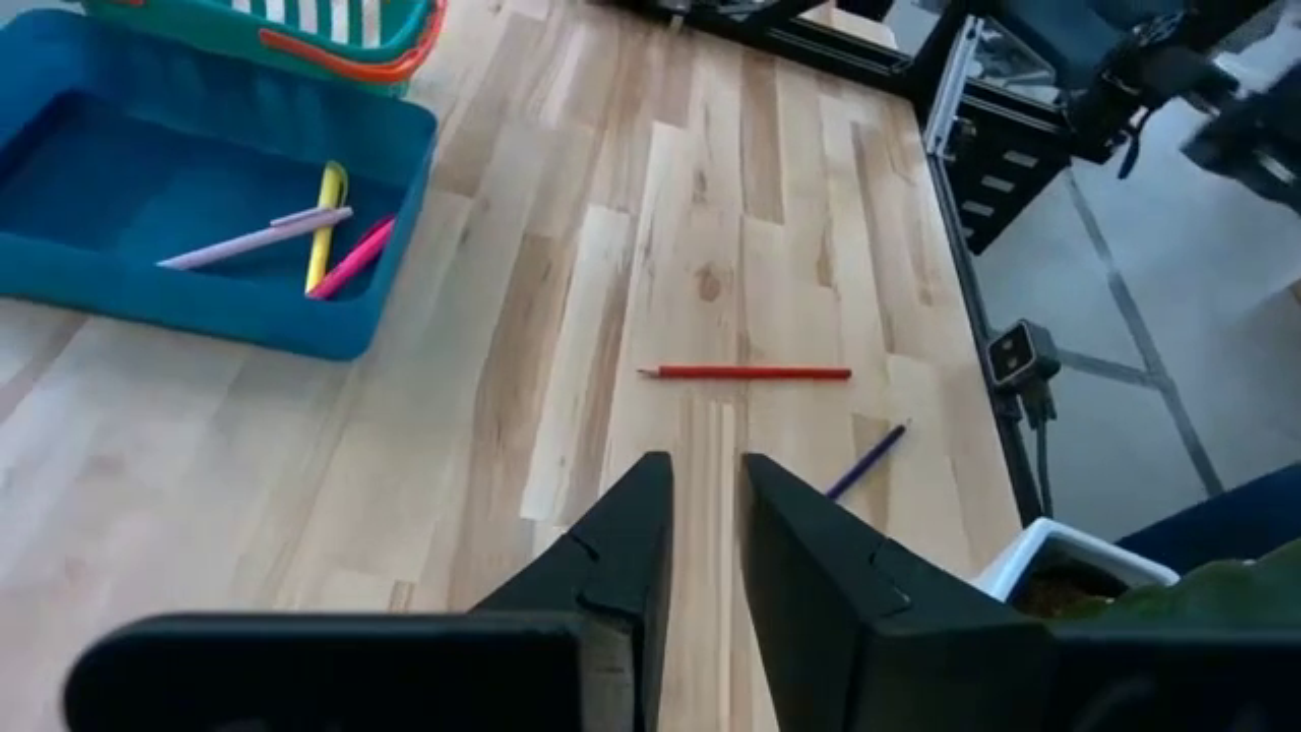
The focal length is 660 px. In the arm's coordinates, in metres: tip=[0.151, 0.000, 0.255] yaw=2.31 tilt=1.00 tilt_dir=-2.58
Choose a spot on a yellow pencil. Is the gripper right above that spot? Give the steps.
Yellow pencil: pixel (332, 196)
Spot straight below the gripper: (528, 725)
Offset right in the picture: about -0.175 m
Offset up in the picture: about 0.320 m
Picture right, in the arm's axes = (cos(yaw), sin(yaw)) = (cos(2.31), sin(2.31)) = (-0.674, 0.739)
Picture up, in the arm's axes = (-sin(yaw), cos(yaw)) = (-0.739, -0.674)
Move = offset right * picture right + offset up * picture up = -0.175 * (-0.674, 0.739) + 0.320 * (-0.739, -0.674) = (-0.119, -0.345) m
Target = tip + move = (0.151, 0.000) + (-0.119, -0.345) = (0.032, -0.345) m
Length of the move = sqrt((-0.119)^2 + (-0.345)^2) = 0.365 m
Lined up (within 0.02 m)? 0.365 >= 0.02, so no
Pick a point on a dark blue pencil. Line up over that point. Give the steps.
Dark blue pencil: pixel (879, 450)
Spot straight below the gripper: (528, 725)
Offset right in the picture: about 0.236 m
Offset up in the picture: about 0.189 m
Picture right, in the arm's axes = (cos(yaw), sin(yaw)) = (cos(2.31), sin(2.31)) = (-0.674, 0.739)
Picture up, in the arm's axes = (-sin(yaw), cos(yaw)) = (-0.739, -0.674)
Move = offset right * picture right + offset up * picture up = 0.236 * (-0.674, 0.739) + 0.189 * (-0.739, -0.674) = (-0.299, 0.047) m
Target = tip + move = (0.151, 0.000) + (-0.299, 0.047) = (-0.148, 0.047) m
Length of the move = sqrt((-0.299)^2 + 0.047^2) = 0.303 m
Lined up to begin with (within 0.02 m)? 0.303 >= 0.02, so no
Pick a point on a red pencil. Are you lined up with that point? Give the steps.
Red pencil: pixel (671, 373)
Spot straight below the gripper: (528, 725)
Offset right in the picture: about 0.077 m
Offset up in the picture: about 0.228 m
Picture right, in the arm's axes = (cos(yaw), sin(yaw)) = (cos(2.31), sin(2.31)) = (-0.674, 0.739)
Picture up, in the arm's axes = (-sin(yaw), cos(yaw)) = (-0.739, -0.674)
Move = offset right * picture right + offset up * picture up = 0.077 * (-0.674, 0.739) + 0.228 * (-0.739, -0.674) = (-0.220, -0.097) m
Target = tip + move = (0.151, 0.000) + (-0.220, -0.097) = (-0.069, -0.097) m
Length of the move = sqrt((-0.220)^2 + (-0.097)^2) = 0.240 m
Lined up (within 0.02 m)? 0.240 >= 0.02, so no
